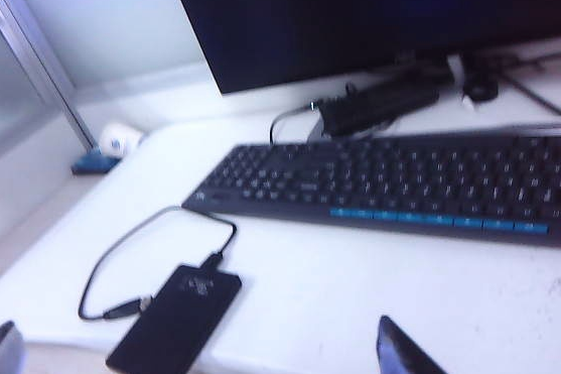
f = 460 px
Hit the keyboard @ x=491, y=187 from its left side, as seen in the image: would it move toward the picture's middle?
No.
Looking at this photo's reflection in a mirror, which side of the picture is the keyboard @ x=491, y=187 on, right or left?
Left.
